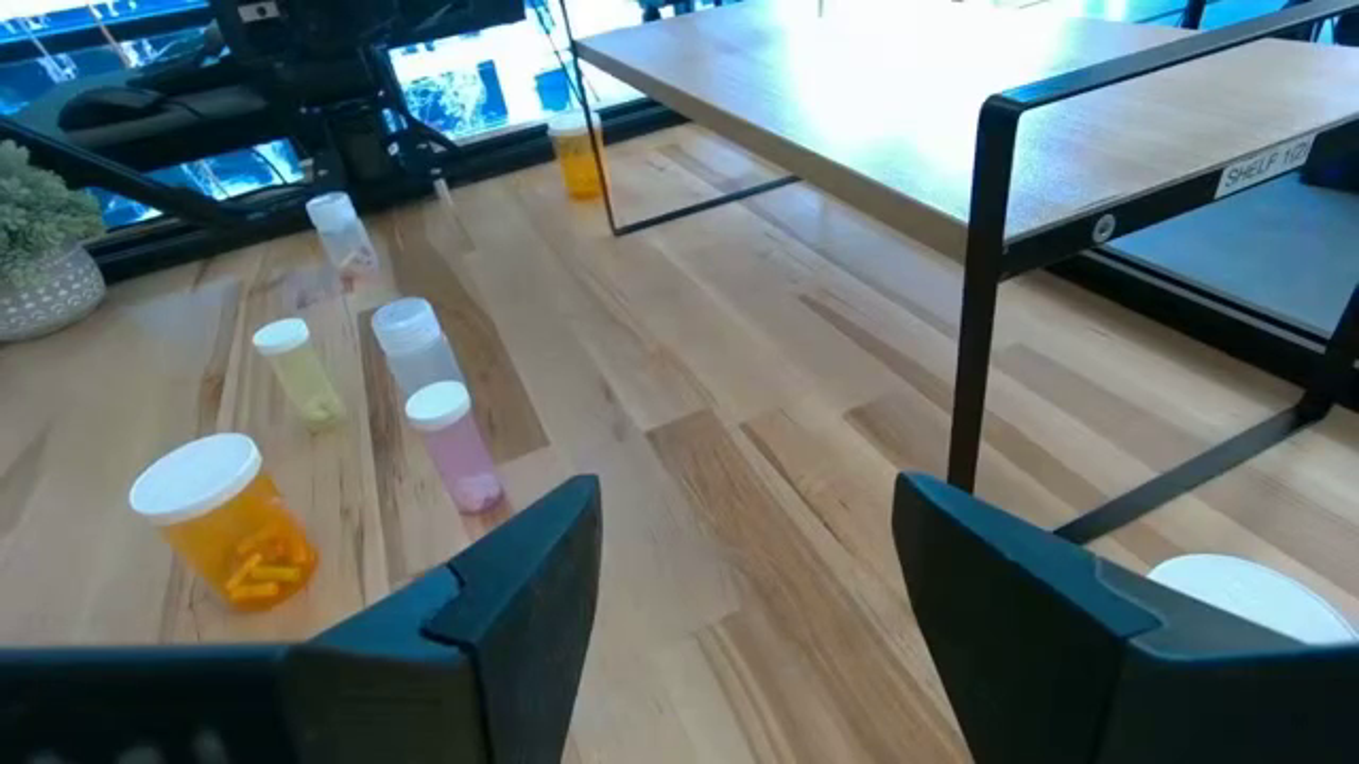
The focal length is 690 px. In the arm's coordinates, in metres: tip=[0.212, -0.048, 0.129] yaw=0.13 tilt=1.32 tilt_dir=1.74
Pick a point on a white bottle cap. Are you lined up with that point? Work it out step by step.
White bottle cap: pixel (192, 480)
Going straight down, the gripper lands: below the picture
Gap right in the picture ~ -0.219 m
Gap up in the picture ~ 0.114 m
Picture right, in the arm's axes = (cos(yaw), sin(yaw)) = (cos(0.13), sin(0.13)) = (0.992, 0.130)
Picture up, in the arm's axes = (-sin(yaw), cos(yaw)) = (-0.130, 0.992)
Move = gap right * picture right + gap up * picture up = -0.219 * (0.992, 0.130) + 0.114 * (-0.130, 0.992) = (-0.232, 0.085) m
Target = tip + move = (0.212, -0.048) + (-0.232, 0.085) = (-0.020, 0.037) m
Distance to move = sqrt((-0.232)**2 + 0.085**2) = 0.247 m
Lined up (within 0.02 m)? 0.247 >= 0.02, so no
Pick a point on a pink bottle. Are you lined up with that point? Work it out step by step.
Pink bottle: pixel (440, 417)
Going straight down, the gripper lands: below the picture
Gap right in the picture ~ -0.130 m
Gap up in the picture ~ 0.149 m
Picture right, in the arm's axes = (cos(yaw), sin(yaw)) = (cos(0.13), sin(0.13)) = (0.992, 0.130)
Picture up, in the arm's axes = (-sin(yaw), cos(yaw)) = (-0.130, 0.992)
Move = gap right * picture right + gap up * picture up = -0.130 * (0.992, 0.130) + 0.149 * (-0.130, 0.992) = (-0.148, 0.131) m
Target = tip + move = (0.212, -0.048) + (-0.148, 0.131) = (0.064, 0.083) m
Distance to move = sqrt((-0.148)**2 + 0.131**2) = 0.198 m
Lined up (within 0.02 m)? 0.198 >= 0.02, so no
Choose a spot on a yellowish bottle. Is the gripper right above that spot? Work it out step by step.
Yellowish bottle: pixel (285, 336)
Going straight down, the gripper lands: below the picture
Gap right in the picture ~ -0.243 m
Gap up in the picture ~ 0.232 m
Picture right, in the arm's axes = (cos(yaw), sin(yaw)) = (cos(0.13), sin(0.13)) = (0.992, 0.130)
Picture up, in the arm's axes = (-sin(yaw), cos(yaw)) = (-0.130, 0.992)
Move = gap right * picture right + gap up * picture up = -0.243 * (0.992, 0.130) + 0.232 * (-0.130, 0.992) = (-0.271, 0.199) m
Target = tip + move = (0.212, -0.048) + (-0.271, 0.199) = (-0.059, 0.151) m
Distance to move = sqrt((-0.271)**2 + 0.199**2) = 0.336 m
Lined up (within 0.02 m)? 0.336 >= 0.02, so no
